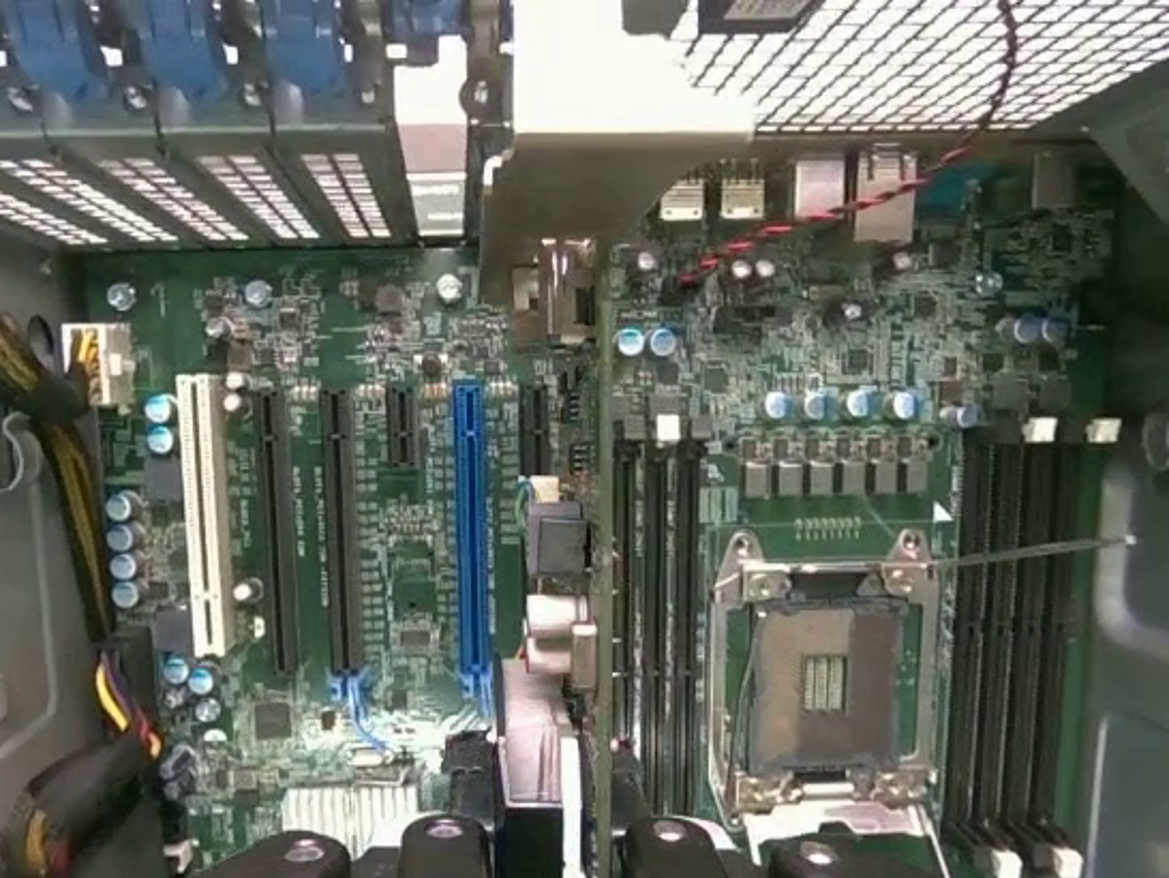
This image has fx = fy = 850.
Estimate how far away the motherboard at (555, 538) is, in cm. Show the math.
Real size ≈ 31.4 cm
Endpoints: (110, 548), (1088, 527)
Size in the image = sqrt((1088 - 110)^2 + (548 - 527)^2) = 978 px
Depth = focal length * real size / size in the image = 850 * 31.4 / 978 = 27.3 cm
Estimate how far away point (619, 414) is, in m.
0.260
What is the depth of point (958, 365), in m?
0.267
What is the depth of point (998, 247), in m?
0.263
